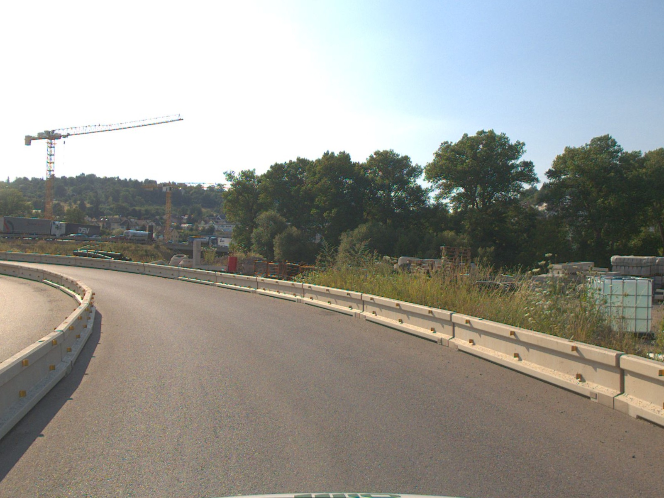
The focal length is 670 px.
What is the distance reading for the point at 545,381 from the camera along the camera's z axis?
7676 millimetres

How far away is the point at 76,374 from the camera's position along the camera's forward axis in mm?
8048

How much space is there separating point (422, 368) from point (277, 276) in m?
14.0

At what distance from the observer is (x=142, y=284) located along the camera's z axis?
25701 mm

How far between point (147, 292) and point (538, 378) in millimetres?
16816

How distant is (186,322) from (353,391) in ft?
23.4

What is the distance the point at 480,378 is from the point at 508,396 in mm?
892

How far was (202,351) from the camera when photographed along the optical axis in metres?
9.81

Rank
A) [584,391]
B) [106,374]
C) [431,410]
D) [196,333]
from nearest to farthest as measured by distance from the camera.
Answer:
[431,410] < [584,391] < [106,374] < [196,333]

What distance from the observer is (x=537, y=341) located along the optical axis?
798 cm

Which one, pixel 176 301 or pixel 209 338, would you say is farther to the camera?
pixel 176 301

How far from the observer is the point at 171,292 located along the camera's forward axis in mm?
21832

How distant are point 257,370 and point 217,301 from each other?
34.7 feet

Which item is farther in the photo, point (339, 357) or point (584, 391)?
point (339, 357)

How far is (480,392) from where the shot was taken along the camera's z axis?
709 centimetres

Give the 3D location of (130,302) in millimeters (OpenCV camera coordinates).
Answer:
(-5569, 1419, 18389)

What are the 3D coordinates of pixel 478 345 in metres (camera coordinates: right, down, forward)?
(2.08, 1.30, 9.56)

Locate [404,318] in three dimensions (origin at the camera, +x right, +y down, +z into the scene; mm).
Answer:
(1309, 1201, 12239)

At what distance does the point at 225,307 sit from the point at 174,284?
9.95 meters

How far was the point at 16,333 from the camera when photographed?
12.0 metres

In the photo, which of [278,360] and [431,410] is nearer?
[431,410]

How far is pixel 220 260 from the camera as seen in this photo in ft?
149

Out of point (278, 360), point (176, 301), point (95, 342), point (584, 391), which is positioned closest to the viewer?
point (584, 391)
